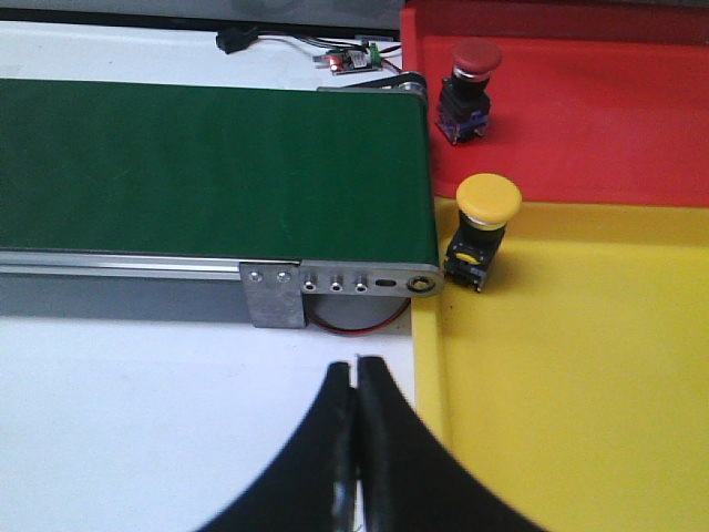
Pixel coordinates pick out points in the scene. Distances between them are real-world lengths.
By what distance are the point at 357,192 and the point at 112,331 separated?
0.587ft

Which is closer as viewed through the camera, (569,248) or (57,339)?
(57,339)

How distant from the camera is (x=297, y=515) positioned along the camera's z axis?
6.3 cm

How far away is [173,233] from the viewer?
0.308 metres

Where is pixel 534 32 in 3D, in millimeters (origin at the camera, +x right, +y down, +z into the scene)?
(178, -213, 533)

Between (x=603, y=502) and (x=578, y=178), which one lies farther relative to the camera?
(x=578, y=178)

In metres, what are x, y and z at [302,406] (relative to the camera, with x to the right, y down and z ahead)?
(-0.028, 0.090, 0.322)

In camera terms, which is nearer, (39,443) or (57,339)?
(39,443)

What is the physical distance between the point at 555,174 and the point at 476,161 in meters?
0.062

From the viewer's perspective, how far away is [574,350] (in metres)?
0.345

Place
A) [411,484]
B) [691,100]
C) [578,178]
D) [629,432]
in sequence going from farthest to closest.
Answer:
1. [691,100]
2. [578,178]
3. [629,432]
4. [411,484]

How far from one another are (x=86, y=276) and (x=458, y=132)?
0.290 meters

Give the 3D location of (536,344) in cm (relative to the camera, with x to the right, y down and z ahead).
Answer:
(11.8, 5.8, 34.7)

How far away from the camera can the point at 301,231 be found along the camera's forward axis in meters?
0.311

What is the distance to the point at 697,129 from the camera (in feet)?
1.532

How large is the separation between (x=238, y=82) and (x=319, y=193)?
230 millimetres

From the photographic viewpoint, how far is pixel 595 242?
15.53 inches

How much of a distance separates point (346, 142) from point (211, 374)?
0.554ft

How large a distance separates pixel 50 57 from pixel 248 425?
419 mm

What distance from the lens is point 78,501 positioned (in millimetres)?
290

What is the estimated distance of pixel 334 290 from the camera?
1.000ft

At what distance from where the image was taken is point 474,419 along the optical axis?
1.044 feet

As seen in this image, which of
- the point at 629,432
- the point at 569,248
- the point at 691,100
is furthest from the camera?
the point at 691,100
